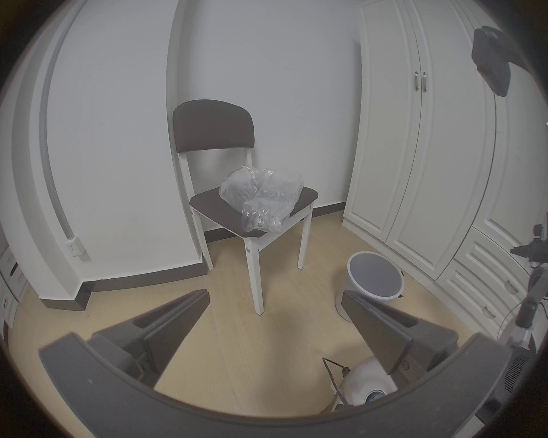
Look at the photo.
camera depth of point (258, 124): 757 mm
farther object (point (335, 188) | point (217, 199)): point (335, 188)
nearer item, point (357, 306) vs point (332, 281): point (357, 306)
lens-to-point (222, 319) distance: 518 mm
point-to-point distance point (258, 124)–point (217, 199): 557 mm
point (283, 120) z-depth: 801 mm
